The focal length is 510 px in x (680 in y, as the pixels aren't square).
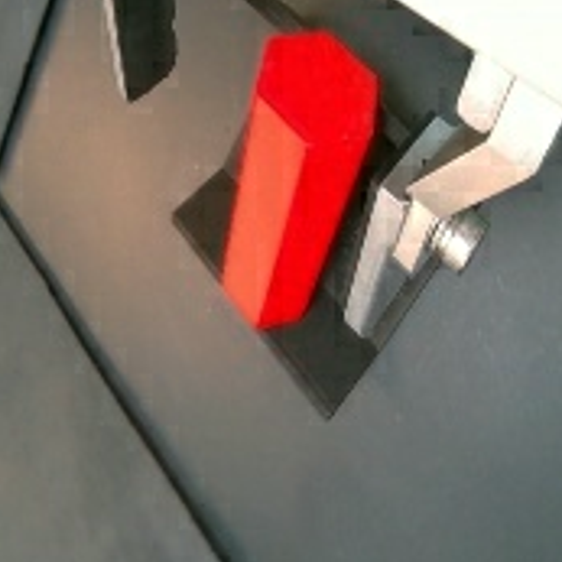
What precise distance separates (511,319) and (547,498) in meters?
0.065

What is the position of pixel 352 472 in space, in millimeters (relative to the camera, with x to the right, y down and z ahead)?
(39, 81, 292)

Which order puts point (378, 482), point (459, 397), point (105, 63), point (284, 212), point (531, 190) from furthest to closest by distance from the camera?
point (105, 63), point (378, 482), point (459, 397), point (531, 190), point (284, 212)

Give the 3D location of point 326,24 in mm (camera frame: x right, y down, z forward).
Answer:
(24, -103, 274)

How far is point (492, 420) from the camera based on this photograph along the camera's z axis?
0.260m

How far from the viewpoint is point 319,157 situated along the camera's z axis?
0.184 meters

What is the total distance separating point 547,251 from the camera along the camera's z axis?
9.61 inches

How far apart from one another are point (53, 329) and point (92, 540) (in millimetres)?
118

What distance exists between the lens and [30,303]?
364mm

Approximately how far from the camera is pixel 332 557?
0.302 meters

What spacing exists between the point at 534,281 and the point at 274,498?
0.559 feet

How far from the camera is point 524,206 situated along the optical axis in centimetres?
24.6

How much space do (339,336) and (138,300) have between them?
14.8 centimetres

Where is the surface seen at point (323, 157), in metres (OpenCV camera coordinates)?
(0.015, -0.033, 0.185)

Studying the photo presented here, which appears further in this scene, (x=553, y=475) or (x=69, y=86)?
(x=69, y=86)

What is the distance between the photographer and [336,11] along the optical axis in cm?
27.1

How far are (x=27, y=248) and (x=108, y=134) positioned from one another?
0.361ft

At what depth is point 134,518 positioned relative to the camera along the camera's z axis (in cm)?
32.3

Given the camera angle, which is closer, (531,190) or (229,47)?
(531,190)

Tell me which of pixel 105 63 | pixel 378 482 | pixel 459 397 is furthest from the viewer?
pixel 105 63

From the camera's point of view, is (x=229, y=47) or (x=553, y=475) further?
(x=229, y=47)

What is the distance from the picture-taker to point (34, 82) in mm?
364

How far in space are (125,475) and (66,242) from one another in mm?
138
